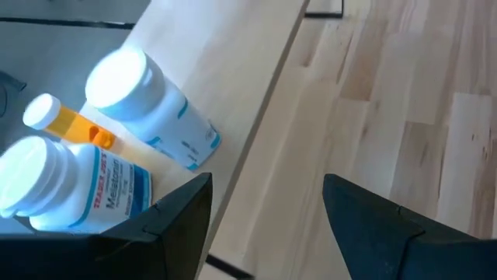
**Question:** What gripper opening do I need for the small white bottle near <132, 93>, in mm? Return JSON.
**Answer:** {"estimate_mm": 36}

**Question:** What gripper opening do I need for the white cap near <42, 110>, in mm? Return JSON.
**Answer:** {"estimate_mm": 26}

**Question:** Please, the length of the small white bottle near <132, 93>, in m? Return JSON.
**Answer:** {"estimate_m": 0.089}

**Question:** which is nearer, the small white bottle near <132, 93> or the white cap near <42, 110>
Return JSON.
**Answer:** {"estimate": "small white bottle"}

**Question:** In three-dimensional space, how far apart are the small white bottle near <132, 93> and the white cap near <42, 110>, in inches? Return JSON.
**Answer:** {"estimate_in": 4.2}

